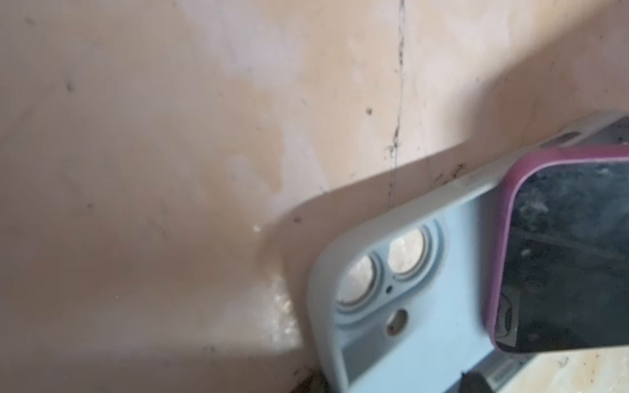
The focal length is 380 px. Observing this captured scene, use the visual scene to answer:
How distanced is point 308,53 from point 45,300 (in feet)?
0.204

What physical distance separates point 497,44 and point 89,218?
10.5 centimetres

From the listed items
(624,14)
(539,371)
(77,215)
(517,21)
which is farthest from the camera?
(539,371)

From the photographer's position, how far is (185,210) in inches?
3.17

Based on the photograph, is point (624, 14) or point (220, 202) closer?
point (220, 202)

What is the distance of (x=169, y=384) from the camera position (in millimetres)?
87

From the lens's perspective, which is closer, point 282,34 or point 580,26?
point 282,34

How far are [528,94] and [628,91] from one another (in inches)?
2.80

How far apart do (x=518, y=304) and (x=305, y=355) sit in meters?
0.064

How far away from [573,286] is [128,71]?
4.79 inches

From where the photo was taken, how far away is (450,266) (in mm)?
108

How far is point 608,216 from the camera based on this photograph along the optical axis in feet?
0.299

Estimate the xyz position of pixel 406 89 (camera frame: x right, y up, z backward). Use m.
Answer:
(0.024, 0.025, -0.093)

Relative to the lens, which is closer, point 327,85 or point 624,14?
point 327,85

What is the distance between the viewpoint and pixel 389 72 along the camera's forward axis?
9.0 centimetres

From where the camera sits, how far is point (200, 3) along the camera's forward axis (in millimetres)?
73

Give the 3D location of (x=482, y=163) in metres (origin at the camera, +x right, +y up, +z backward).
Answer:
(0.053, 0.009, -0.109)

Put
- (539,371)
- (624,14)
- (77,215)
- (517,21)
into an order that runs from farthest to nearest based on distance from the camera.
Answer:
(539,371) → (624,14) → (517,21) → (77,215)

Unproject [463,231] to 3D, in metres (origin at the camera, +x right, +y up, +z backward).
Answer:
(0.044, -0.010, -0.106)

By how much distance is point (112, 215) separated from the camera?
0.250 ft

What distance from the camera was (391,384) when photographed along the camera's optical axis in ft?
0.358

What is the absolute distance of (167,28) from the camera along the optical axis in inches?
2.84

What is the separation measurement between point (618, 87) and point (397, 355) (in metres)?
0.134
